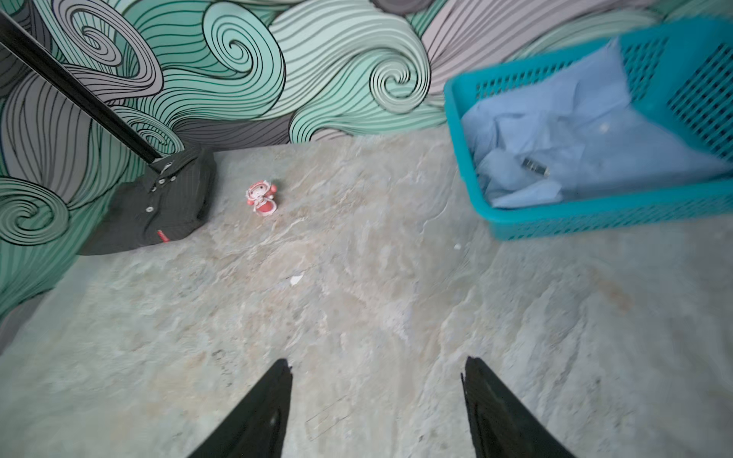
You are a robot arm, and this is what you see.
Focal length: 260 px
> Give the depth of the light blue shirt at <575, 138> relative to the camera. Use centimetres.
36.8 cm
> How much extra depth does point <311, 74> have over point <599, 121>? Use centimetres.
10.6 cm
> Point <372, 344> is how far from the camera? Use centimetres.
31.8 cm
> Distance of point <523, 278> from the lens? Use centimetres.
32.0 cm
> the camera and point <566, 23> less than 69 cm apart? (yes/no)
yes
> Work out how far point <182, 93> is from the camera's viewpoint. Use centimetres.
56.7 cm
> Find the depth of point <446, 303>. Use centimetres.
32.5 cm
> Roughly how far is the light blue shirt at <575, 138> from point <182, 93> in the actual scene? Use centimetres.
75.6 cm
